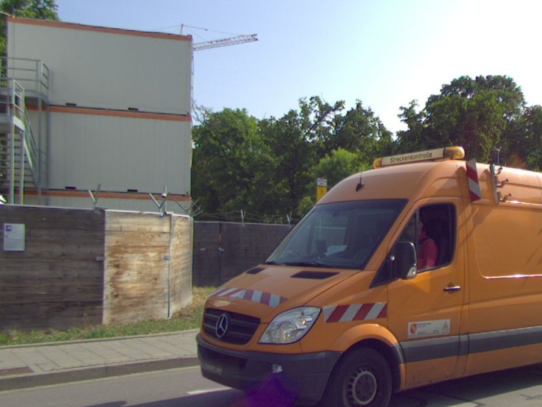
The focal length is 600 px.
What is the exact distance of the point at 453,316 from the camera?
585 cm

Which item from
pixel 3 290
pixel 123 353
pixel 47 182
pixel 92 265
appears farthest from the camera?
pixel 47 182

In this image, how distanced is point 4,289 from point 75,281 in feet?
3.60

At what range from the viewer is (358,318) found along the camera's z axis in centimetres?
521

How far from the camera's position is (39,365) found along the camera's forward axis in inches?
300

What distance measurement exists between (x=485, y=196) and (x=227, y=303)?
290 centimetres

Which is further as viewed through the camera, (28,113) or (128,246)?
(28,113)

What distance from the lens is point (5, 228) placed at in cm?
1026

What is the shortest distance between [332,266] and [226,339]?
4.09 ft

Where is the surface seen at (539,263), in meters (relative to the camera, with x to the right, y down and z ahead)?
(3.19, 0.68, 6.74)

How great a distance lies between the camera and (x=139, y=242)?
1171cm

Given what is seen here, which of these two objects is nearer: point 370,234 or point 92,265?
point 370,234

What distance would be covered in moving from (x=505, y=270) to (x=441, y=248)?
0.87 metres

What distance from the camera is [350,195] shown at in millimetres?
6689

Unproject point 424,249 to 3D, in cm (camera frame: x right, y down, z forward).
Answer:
(152, 43, 574)

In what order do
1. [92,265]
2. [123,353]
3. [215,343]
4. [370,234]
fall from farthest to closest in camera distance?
[92,265], [123,353], [370,234], [215,343]

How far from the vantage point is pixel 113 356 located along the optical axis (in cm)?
817

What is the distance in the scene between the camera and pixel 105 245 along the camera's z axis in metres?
11.1

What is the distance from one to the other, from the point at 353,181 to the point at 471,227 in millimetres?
1555

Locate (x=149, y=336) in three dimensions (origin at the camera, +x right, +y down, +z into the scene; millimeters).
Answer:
(-1934, 2070, 9814)

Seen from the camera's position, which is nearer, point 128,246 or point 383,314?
point 383,314

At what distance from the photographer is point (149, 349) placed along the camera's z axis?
8720mm

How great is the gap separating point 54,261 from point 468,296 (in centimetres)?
738
